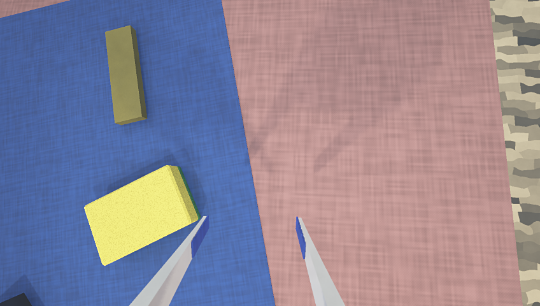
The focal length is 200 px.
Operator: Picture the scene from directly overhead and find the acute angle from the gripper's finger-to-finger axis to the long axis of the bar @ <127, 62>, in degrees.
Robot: 77
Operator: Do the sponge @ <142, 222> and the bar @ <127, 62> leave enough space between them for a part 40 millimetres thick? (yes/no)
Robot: Yes
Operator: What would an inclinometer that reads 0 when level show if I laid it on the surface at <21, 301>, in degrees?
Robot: 90
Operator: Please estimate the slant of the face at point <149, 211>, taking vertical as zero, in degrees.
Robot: 90
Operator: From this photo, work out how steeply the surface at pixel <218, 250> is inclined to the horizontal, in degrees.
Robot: 0
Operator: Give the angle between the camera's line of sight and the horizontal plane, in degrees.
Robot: 82
